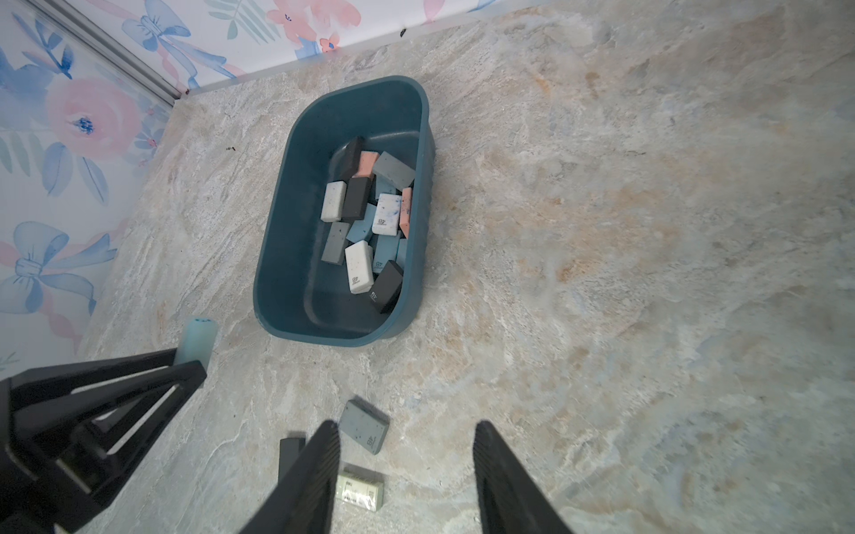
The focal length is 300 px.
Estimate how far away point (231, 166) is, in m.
0.473
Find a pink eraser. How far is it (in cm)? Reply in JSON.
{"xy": [369, 156], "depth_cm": 34.7}
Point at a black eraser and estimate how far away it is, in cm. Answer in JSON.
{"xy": [384, 292], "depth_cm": 28.8}
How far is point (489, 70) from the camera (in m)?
0.333
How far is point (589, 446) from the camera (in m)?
0.213
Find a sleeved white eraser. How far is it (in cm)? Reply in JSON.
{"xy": [387, 214], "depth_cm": 30.6}
